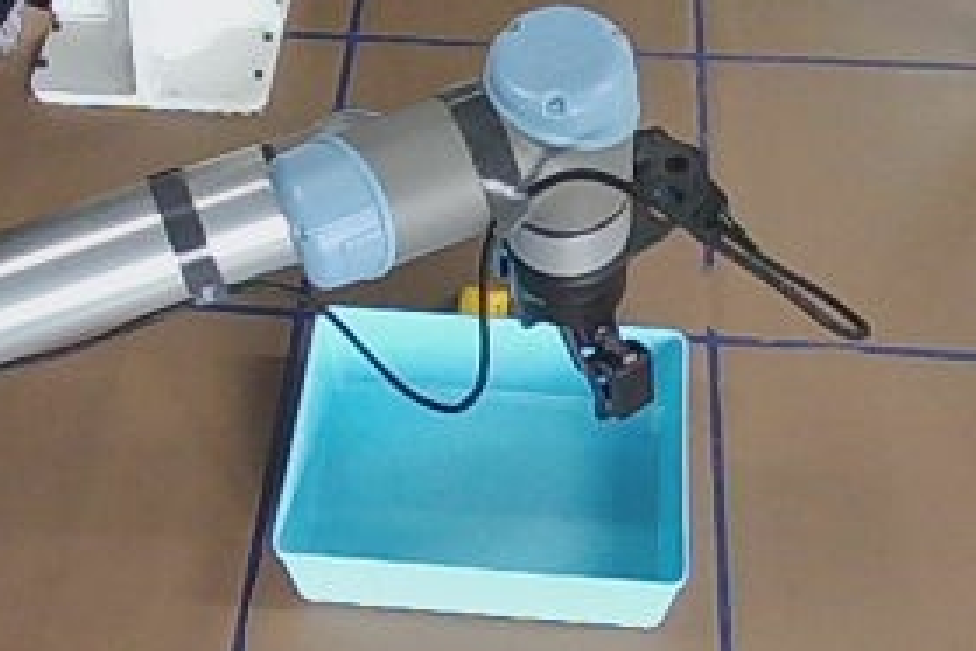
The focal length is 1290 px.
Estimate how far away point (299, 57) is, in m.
1.46
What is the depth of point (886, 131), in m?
1.40
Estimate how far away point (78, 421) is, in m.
1.19
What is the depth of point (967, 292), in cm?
127.3
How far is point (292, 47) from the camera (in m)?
1.46
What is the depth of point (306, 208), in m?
0.64
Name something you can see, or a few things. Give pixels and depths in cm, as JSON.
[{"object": "turquoise plastic bin", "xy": [522, 502], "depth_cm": 112.9}]
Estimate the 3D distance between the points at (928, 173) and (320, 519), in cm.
74.2
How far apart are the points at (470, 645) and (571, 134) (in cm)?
54.7
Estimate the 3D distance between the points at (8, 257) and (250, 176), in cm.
14.4
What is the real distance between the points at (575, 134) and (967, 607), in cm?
65.7
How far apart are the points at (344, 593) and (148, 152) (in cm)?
57.2
